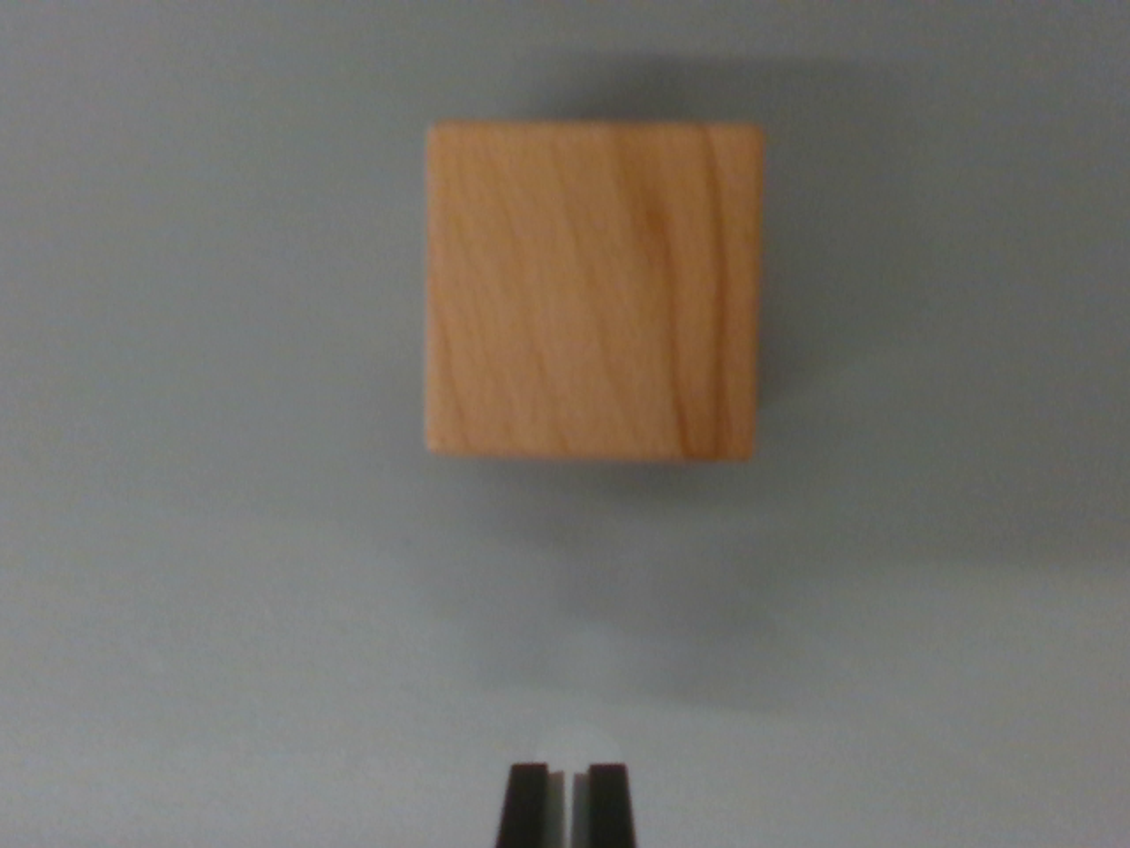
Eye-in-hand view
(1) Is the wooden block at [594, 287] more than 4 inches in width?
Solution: No
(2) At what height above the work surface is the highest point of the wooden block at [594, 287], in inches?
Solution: Roughly 1.7 inches
